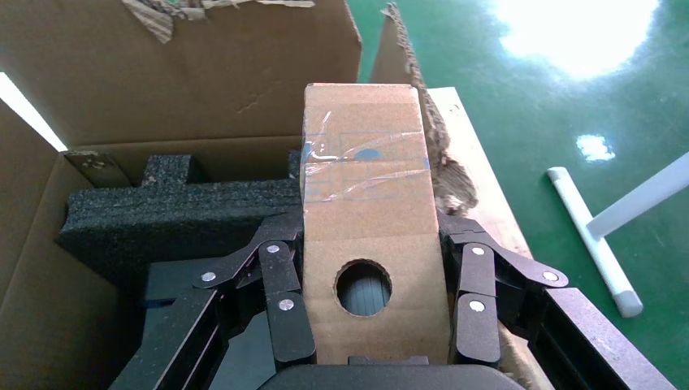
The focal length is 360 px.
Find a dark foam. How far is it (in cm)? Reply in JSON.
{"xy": [162, 211], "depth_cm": 31.7}
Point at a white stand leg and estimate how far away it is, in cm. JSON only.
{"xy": [590, 240], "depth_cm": 120.7}
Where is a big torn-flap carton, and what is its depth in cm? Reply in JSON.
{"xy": [203, 72], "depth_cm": 28.7}
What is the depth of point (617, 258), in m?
1.193
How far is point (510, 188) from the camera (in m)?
1.323
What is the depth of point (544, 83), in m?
1.596
